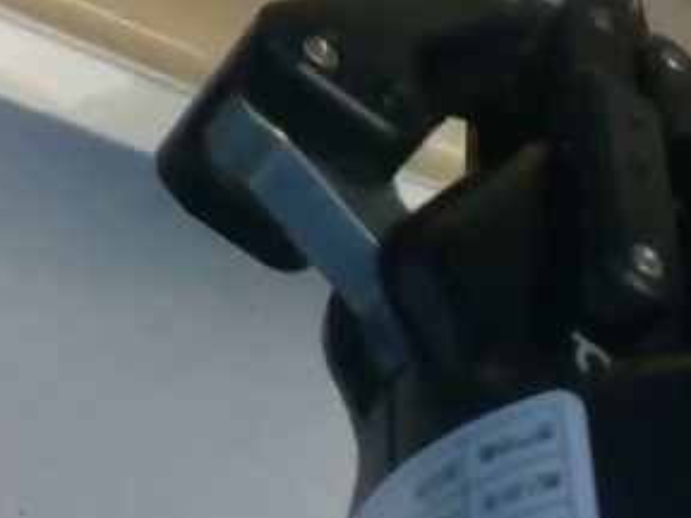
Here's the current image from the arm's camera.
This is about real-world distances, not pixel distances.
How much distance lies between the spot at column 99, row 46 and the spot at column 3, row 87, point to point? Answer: ~2.5 centimetres.
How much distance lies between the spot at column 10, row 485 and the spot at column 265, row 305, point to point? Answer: ~10.6 centimetres.
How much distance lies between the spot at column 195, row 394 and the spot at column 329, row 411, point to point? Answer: ~4.8 centimetres.
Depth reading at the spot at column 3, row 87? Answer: ~34.3 centimetres.
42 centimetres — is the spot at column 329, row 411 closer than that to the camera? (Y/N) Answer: N.
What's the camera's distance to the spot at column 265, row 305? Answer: ~51.3 centimetres.
